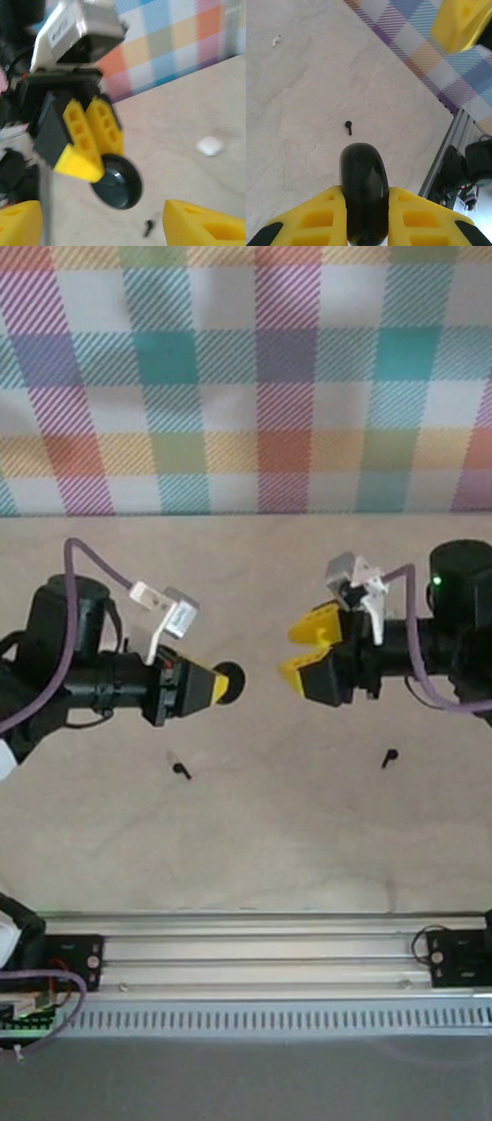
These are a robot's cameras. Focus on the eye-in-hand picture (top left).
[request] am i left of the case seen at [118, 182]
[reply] Yes.
